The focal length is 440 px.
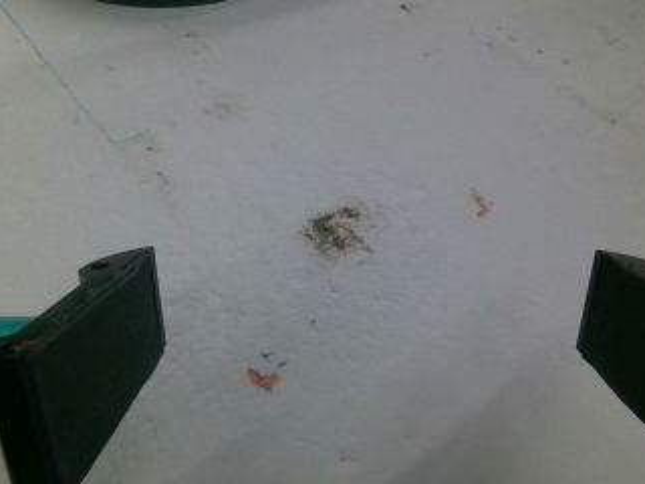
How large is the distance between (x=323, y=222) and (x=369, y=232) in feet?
0.053

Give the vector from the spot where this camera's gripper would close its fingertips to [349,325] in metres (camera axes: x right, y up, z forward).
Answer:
(-0.003, -0.018, 0.015)

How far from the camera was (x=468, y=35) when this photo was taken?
228 millimetres

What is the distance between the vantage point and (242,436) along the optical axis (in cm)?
10.8

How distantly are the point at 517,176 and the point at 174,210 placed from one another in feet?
0.423

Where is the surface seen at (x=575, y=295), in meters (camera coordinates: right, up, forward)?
(0.083, -0.017, 0.141)

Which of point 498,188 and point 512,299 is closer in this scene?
point 512,299

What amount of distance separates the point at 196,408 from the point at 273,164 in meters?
0.088

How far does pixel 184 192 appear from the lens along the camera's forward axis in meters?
0.150

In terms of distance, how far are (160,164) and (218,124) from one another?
0.029m

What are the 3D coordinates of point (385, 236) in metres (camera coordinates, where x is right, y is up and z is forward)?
(0.021, 0.002, 0.147)

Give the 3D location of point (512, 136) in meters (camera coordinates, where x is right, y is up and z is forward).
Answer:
(0.081, 0.045, 0.184)

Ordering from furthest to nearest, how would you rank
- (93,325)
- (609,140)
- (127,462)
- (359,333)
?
(609,140) > (359,333) > (127,462) > (93,325)

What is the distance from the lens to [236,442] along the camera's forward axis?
0.351 feet

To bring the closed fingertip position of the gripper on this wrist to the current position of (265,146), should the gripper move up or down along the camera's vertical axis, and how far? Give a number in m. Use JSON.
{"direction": "up", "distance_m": 0.043}

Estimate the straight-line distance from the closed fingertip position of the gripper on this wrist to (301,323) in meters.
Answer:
0.028

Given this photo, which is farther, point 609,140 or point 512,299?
point 609,140

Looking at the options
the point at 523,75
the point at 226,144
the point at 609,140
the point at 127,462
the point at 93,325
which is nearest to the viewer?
the point at 93,325

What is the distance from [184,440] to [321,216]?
0.079m

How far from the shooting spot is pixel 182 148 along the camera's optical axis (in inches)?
6.38

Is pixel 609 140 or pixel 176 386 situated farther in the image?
pixel 609 140

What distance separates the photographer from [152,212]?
0.144 m

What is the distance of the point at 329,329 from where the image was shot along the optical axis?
0.126 m

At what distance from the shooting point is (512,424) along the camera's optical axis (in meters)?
0.116

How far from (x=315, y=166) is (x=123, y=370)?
0.341 ft

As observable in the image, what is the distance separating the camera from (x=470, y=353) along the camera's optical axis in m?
0.126

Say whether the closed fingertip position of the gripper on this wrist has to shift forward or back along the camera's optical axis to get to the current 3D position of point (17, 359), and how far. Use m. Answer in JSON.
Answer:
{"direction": "back", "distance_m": 0.058}
